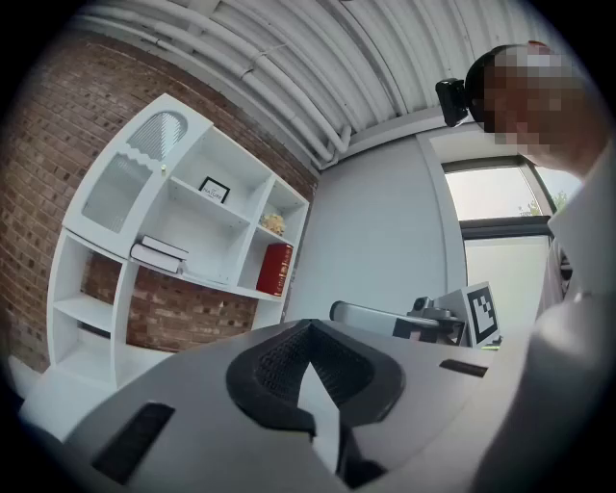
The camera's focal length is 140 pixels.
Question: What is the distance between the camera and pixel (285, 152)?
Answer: 123.6 centimeters

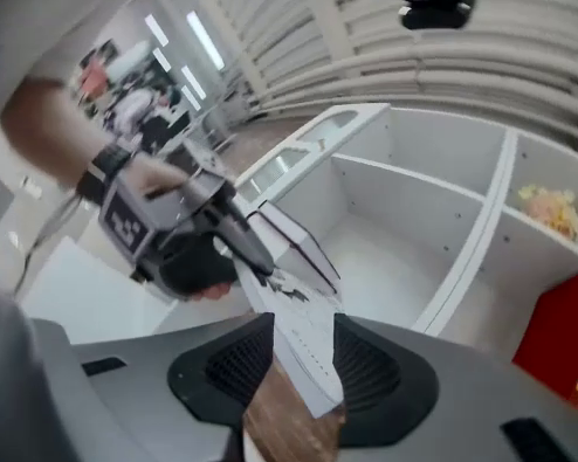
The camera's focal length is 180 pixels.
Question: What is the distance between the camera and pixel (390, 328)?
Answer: 7.7 centimeters

